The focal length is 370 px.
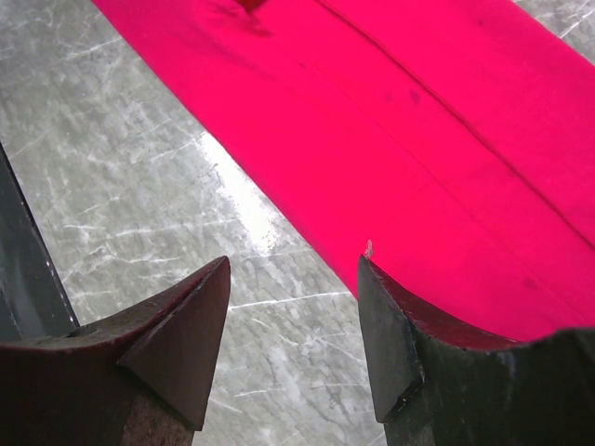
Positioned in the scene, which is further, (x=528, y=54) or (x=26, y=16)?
(x=26, y=16)

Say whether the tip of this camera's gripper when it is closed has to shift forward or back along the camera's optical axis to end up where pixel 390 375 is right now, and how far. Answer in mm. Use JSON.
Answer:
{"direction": "back", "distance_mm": 60}

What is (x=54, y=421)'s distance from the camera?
0.052 m

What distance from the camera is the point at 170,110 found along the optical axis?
352 mm

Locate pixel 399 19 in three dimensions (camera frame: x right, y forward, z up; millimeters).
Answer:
(78, 297, 166)

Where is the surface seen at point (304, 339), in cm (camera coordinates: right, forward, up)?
(0.0, 31.1, -10.1)

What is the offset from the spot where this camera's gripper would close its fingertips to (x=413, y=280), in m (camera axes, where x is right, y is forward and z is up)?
(0.090, 0.136, -0.028)

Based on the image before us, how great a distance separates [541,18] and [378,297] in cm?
29.9

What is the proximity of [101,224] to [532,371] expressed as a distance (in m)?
0.398

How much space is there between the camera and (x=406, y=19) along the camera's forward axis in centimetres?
29.6

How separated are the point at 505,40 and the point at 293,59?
170 millimetres

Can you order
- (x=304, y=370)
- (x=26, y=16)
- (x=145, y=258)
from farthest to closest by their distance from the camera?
(x=26, y=16) > (x=145, y=258) > (x=304, y=370)

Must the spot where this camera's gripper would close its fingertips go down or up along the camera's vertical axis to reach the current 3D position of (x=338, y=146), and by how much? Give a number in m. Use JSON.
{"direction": "up", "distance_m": 0.081}

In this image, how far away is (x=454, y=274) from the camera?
0.920 feet

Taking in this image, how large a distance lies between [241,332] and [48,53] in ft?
1.195

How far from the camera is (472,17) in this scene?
11.19 inches

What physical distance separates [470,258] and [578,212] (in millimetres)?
81

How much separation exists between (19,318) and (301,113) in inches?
14.17

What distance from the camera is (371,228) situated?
0.295m

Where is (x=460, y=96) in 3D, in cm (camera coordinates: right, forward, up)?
(12.2, 28.5, 9.8)

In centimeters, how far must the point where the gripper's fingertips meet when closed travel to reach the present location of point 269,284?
17.7

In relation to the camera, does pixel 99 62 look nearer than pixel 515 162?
No

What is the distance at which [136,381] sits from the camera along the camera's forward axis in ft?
0.228

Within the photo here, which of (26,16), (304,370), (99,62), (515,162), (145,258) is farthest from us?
(26,16)

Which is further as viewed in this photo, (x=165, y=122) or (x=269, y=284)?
(x=165, y=122)

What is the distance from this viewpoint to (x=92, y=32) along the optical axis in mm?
379

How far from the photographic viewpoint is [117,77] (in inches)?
14.53
